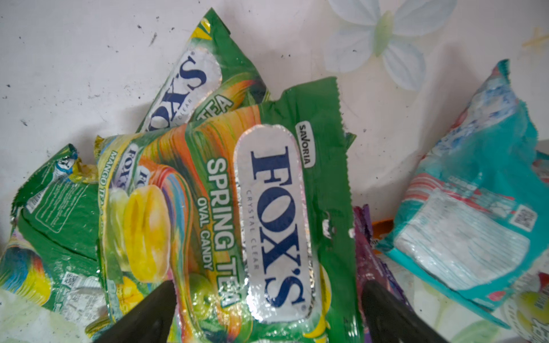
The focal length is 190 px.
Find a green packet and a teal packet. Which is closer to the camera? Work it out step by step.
Green packet: at (226, 211), depth ≈ 10.1 cm
Teal packet: at (467, 237), depth ≈ 12.9 cm
Depths: 10.1 < 12.9
Answer: green packet
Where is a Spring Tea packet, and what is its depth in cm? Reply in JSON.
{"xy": [214, 82], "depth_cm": 12.6}
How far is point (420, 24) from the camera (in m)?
0.152
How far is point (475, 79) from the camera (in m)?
0.156
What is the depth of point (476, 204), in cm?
12.9
